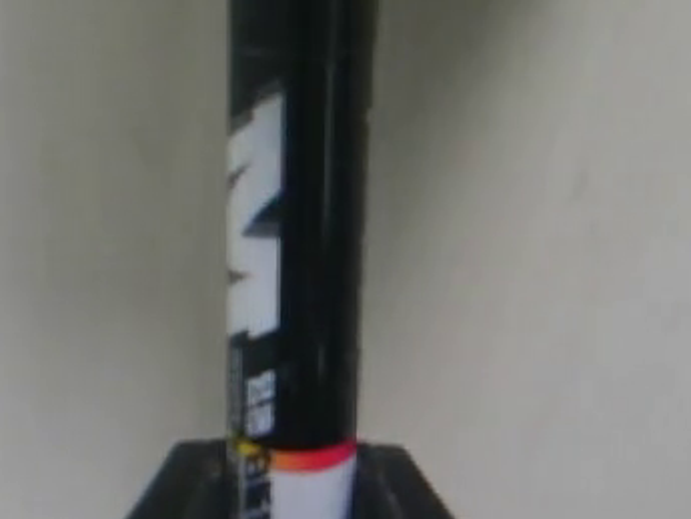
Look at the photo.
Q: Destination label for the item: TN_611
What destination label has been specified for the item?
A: TN_611
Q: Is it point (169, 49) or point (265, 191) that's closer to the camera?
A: Point (265, 191).
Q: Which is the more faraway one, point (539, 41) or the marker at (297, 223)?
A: Point (539, 41).
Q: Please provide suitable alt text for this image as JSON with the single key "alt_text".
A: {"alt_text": "Blurry close-up of a black marker-like cylinder with white printing and a red-orange band, between dark gripper fingers over a pale surface."}
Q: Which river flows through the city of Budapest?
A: The Danube
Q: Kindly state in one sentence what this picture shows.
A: The picture shows a close view of a black, marker-like cylinder with white printing and a red-orange band above a white section, set against a plain pale surface, with dark gripper fingers at the bottom edge.
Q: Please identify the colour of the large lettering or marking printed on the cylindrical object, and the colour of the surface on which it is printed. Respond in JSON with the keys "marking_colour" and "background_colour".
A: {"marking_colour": "white", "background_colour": "black"}
